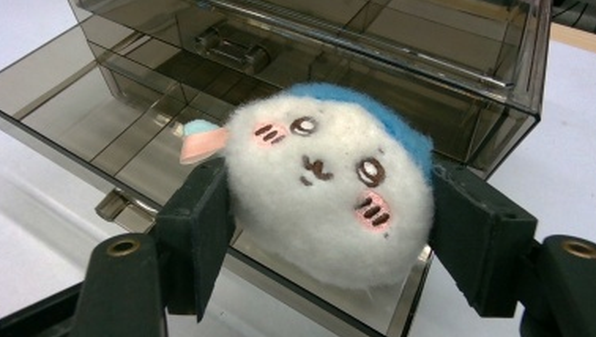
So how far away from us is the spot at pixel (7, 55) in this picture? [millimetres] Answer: 273 millimetres
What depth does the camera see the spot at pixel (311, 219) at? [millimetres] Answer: 76 millimetres
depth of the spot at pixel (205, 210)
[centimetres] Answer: 6.9 centimetres
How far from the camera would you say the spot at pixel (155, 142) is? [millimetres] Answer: 223 millimetres
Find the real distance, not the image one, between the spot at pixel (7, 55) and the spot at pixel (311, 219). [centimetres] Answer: 32.6 centimetres
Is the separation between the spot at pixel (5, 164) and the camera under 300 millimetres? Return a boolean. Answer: true
